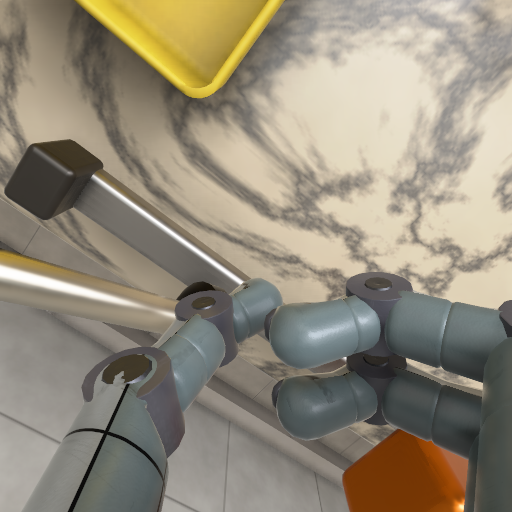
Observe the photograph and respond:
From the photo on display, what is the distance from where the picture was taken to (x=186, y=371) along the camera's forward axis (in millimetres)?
87

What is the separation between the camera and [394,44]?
0.705 feet

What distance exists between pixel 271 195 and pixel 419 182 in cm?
10.5

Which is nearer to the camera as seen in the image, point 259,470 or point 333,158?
point 333,158

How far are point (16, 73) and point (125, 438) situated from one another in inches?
9.70

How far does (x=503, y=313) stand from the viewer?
7.0 centimetres

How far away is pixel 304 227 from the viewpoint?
0.257 meters

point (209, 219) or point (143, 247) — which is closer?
point (143, 247)

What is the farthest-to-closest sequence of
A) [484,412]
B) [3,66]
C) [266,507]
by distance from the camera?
[266,507]
[3,66]
[484,412]

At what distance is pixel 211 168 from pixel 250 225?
0.049 m

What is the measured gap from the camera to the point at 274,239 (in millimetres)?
260

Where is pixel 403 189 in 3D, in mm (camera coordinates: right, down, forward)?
(105, -47, 248)

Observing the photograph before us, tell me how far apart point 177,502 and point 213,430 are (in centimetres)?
30.4

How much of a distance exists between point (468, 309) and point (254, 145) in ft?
0.618

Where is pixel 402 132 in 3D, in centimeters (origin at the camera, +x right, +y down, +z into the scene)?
(9.8, -8.3, 23.4)

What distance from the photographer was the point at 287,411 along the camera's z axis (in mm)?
88

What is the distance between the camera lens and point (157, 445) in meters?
0.067

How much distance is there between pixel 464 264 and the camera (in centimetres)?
27.0

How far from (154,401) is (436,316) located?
6.4 cm

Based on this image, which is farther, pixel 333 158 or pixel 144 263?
pixel 144 263

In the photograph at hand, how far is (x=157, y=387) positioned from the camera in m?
0.075

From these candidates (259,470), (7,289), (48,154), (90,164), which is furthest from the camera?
(259,470)

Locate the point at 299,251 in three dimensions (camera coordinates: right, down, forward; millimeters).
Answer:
(33, -3, 264)
